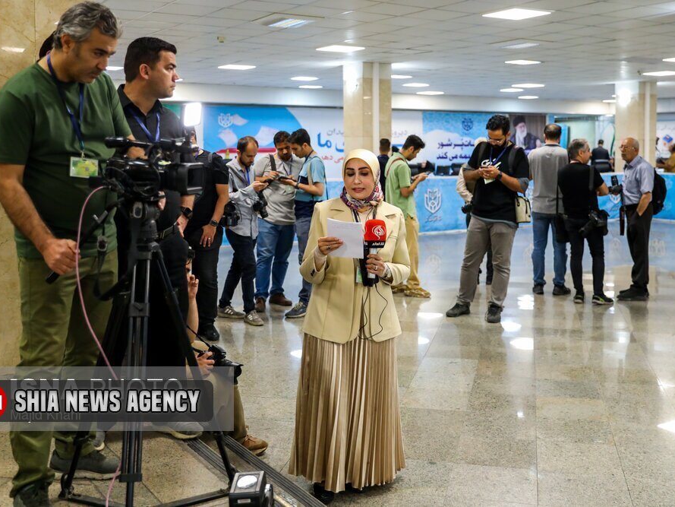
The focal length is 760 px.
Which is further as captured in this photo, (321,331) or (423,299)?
(423,299)

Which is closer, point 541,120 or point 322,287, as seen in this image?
point 322,287

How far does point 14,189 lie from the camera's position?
8.49 ft

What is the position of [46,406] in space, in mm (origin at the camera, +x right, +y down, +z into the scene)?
(-1154, 606, 3050)

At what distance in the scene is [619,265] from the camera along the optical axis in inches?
423

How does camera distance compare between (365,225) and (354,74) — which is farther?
(354,74)

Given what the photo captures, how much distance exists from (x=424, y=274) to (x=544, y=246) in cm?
196

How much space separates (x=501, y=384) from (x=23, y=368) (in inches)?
127

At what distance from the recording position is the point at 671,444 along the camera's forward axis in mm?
3971

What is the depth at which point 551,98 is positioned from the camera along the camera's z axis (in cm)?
2724

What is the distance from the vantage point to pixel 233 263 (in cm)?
739

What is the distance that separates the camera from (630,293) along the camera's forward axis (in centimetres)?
814

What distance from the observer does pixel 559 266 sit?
27.5 feet

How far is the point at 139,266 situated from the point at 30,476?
0.89 metres

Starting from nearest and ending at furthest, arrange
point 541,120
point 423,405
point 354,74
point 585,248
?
point 423,405
point 585,248
point 354,74
point 541,120

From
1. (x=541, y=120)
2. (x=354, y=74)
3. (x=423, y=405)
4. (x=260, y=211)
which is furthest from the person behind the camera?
(x=541, y=120)

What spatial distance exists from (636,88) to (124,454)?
2067cm

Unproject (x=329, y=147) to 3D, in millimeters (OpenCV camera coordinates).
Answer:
(-228, -3213, 23099)

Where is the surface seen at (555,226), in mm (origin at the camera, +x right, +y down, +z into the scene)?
(2400, -293, 8380)

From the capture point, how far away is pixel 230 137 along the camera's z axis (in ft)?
68.9

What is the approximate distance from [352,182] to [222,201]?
8.85 ft

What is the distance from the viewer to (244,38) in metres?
12.5

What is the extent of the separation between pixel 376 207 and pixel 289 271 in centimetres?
693
